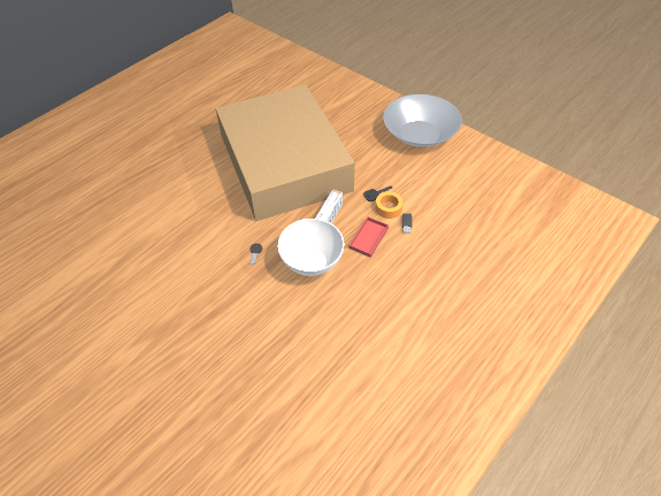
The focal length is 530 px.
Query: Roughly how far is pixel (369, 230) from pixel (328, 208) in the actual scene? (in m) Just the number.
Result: 0.082
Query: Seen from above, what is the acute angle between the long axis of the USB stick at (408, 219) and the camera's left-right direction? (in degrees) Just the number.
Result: 85
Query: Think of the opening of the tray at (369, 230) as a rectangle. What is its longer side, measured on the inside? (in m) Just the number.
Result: 0.069
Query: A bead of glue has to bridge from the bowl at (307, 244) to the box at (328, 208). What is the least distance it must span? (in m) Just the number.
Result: 0.012
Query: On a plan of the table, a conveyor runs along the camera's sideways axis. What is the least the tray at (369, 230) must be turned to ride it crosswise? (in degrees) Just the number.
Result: 29
